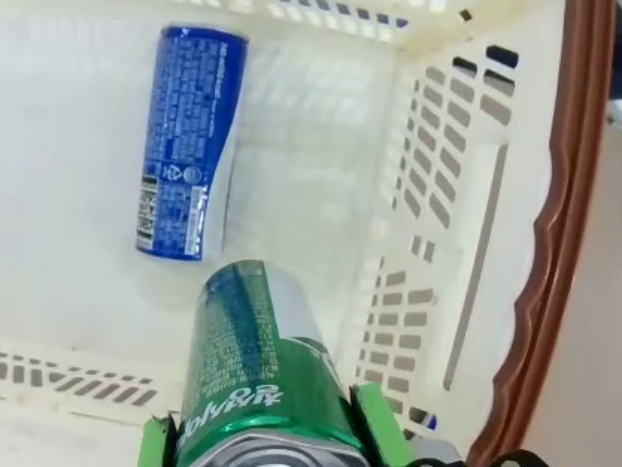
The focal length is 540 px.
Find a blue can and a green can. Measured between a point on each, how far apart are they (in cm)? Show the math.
Blue can: at (191, 139), depth ≈ 28.4 cm
Green can: at (269, 411), depth ≈ 11.0 cm
Difference across the image ≈ 10.0 cm
Depth difference = 28.4 − 11.0 = 17.4 cm
Straight-line distance = √(difference across the image² + depth difference²) = √(10.0² + 17.4²) = 20.1 cm
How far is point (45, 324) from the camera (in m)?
0.350
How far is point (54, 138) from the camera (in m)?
0.327
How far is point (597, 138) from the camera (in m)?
0.143
